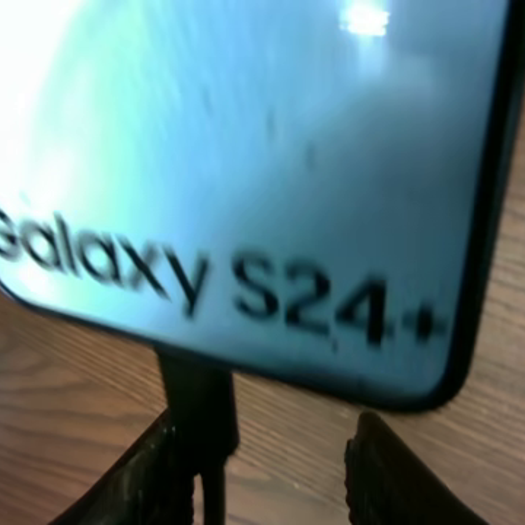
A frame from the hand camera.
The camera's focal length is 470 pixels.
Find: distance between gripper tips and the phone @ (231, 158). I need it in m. ~0.064m.
